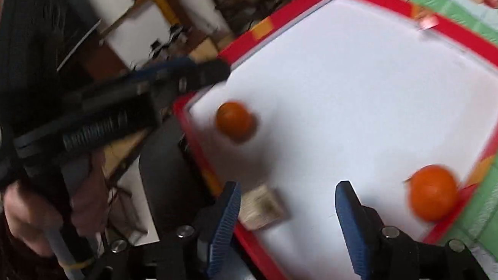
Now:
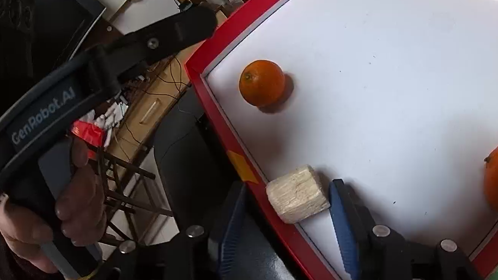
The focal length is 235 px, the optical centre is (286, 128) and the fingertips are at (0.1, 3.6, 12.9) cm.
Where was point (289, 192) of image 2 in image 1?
[250, 204]
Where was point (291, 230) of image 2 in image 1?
[251, 236]
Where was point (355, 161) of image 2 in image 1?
[303, 182]
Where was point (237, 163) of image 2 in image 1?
[209, 181]
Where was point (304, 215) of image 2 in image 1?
[261, 224]
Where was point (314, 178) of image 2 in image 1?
[271, 194]
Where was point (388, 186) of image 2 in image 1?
[326, 204]
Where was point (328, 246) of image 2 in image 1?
[280, 250]
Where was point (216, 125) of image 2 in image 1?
[193, 149]
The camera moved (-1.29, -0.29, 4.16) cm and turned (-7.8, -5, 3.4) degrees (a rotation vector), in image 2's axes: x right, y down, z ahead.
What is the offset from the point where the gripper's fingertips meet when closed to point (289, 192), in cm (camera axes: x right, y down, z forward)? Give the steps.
Same point in image 1: (250, 204)
Lens distortion: too large to triangulate
Estimated depth ~ 11.1 cm
Right of the camera = (x - centre x) * depth / focal length = (289 - 286) * 11.1 / 235 = 0.1 cm
Down from the camera = (y - centre y) * depth / focal length = (192 - 128) * 11.1 / 235 = 3.0 cm
From the fingertips = (right, down, depth) - fingertips = (0.1, 3.0, 11.1) - (0.1, 3.6, 12.9) = (0.0, -0.6, -1.8) cm
Between the fingers? maybe
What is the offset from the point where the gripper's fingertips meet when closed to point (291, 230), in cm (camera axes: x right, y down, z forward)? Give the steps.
Same point in image 1: (251, 236)
Lens distortion: too large to triangulate
Estimated depth ~ 11.3 cm
Right of the camera ~ 0.3 cm
Down from the camera ~ 5.2 cm
From the fingertips = (right, down, depth) - fingertips = (0.3, 5.2, 11.3) - (0.1, 3.6, 12.9) = (0.2, 1.6, -1.6) cm
Between the fingers? maybe
